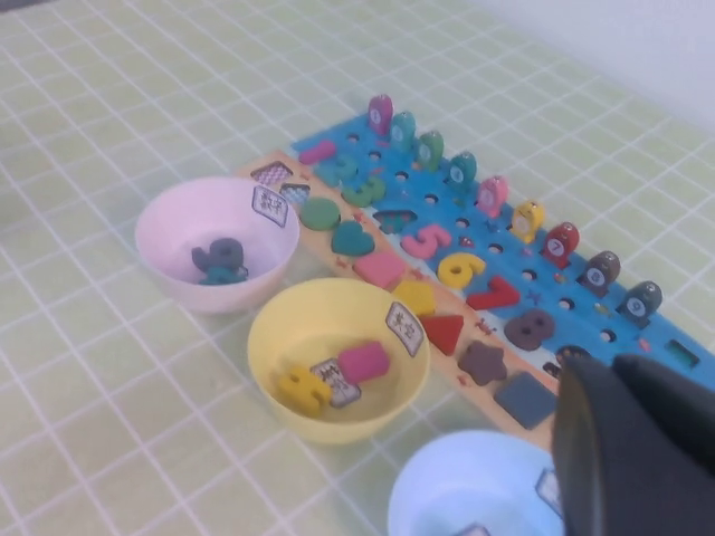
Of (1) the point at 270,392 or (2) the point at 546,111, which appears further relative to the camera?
(2) the point at 546,111

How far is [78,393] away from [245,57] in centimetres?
43.6

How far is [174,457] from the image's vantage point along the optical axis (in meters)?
0.430

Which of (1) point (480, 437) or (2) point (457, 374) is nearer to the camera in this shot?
(1) point (480, 437)

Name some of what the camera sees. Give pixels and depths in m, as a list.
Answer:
- yellow bowl [279, 367]: 0.474 m
- board [639, 336]: 0.512 m

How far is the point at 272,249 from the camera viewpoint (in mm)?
534

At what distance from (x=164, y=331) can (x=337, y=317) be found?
4.99 inches

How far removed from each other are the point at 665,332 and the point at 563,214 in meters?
0.140

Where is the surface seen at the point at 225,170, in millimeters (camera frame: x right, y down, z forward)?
(-112, -96, 617)

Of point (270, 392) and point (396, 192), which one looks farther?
point (396, 192)

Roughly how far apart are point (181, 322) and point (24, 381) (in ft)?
0.361

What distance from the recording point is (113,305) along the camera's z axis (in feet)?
1.663

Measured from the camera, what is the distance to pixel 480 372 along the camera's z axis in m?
0.480

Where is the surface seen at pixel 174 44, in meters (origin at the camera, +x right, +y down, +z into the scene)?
(-0.192, -0.257, 0.753)

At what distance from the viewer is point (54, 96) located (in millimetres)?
675

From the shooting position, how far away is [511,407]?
18.14 inches

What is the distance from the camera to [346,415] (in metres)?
0.454

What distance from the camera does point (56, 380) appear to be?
461 mm
